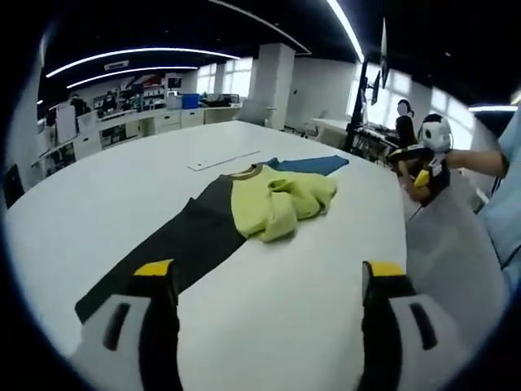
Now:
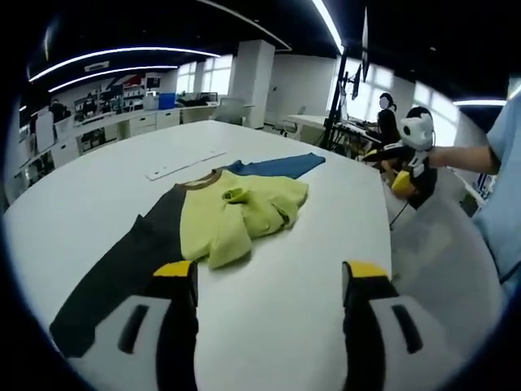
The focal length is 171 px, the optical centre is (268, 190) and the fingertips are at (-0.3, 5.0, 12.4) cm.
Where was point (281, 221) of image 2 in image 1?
[319, 208]
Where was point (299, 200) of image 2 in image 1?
[331, 193]
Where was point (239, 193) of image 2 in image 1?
[283, 183]
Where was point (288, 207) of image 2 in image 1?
[323, 197]
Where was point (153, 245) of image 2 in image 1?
[210, 222]
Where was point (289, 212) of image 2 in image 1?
[325, 200]
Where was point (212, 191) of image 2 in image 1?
[257, 181]
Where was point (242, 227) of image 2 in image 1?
[292, 209]
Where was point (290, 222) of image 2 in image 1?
[325, 209]
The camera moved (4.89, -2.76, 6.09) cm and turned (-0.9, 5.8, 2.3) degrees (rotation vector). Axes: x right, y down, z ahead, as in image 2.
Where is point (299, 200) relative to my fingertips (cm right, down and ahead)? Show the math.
In image 1: (331, 193)
Lens distortion: too large to triangulate
Depth ≈ 37.0 cm
Right of the camera = (x - centre x) × depth / focal length = (299 - 268) × 37.0 / 171 = 6.7 cm
Down from the camera = (y - centre y) × depth / focal length = (200 - 190) × 37.0 / 171 = 2.2 cm
From the fingertips = (right, down, depth) - fingertips = (6.7, 2.2, 37.0) - (-0.3, 5.0, 12.4) = (7.0, -2.8, 24.6) cm
Would the fingertips close on that exact spot? no
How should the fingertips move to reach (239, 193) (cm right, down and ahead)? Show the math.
In image 1: (283, 183)
Lens distortion: small
Corrected for the turn = (283, 183) rotated by (0.9, -5.8, -2.3) degrees = (265, 180)
Parallax in x = 265 - 239 = 26 px
Pixels from centre = 265 - 268 = -3 px
Depth = (focal length × move right - pixels from centre × move ahead) / parallax = (171 × 4.89 - (-3) × 6.09) / 26 = (836.19 - (-18.27)) / 26 = 854.46 / 26 = 32.9 cm
Right of the camera = (x - centre x) × depth / focal length = (239 - 268) × 32.9 / 171 = -5.6 cm
Down from the camera = (y - centre y) × depth / focal length = (193 - 190) × 32.9 / 171 = 0.6 cm
From the fingertips = (right, down, depth) - fingertips = (-5.6, 0.6, 32.9) - (-0.3, 5.0, 12.4) = (-5.3, -4.4, 20.5) cm
Would the fingertips close on that exact spot? no
